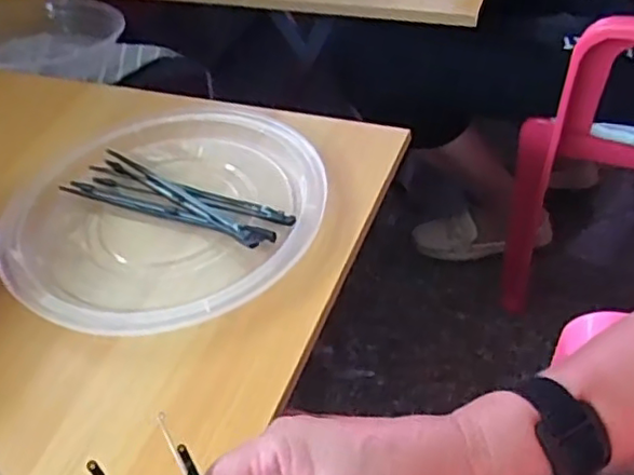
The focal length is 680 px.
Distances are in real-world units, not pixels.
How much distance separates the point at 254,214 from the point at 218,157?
0.079 meters

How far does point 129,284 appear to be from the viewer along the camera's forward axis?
1.535 ft

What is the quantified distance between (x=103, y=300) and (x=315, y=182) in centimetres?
17.1

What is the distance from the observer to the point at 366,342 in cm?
105.3

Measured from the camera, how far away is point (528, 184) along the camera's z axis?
1005 mm

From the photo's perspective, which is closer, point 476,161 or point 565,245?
point 476,161

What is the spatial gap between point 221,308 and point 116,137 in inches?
8.88

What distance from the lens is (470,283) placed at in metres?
1.116

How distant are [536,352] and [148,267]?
70.8 cm

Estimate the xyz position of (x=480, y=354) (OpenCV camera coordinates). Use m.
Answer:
(0.247, 0.177, 1.024)

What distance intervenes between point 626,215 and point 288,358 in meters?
0.940

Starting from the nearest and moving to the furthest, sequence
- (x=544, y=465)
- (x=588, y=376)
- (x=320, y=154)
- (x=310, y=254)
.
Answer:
(x=544, y=465)
(x=588, y=376)
(x=310, y=254)
(x=320, y=154)

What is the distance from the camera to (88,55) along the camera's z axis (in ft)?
2.697

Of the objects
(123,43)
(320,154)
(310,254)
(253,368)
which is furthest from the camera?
(123,43)

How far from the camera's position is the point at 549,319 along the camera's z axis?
1039 mm

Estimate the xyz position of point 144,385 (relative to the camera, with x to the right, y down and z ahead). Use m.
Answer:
(-0.105, 0.090, 0.416)

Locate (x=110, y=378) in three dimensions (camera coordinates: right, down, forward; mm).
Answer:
(-127, 87, 425)

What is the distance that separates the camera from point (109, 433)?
0.398 meters

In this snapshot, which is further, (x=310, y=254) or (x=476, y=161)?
(x=476, y=161)

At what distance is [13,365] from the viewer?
1.428 feet

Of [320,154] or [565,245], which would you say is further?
[565,245]

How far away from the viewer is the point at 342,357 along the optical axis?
3.396 ft

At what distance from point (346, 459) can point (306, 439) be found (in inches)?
0.77
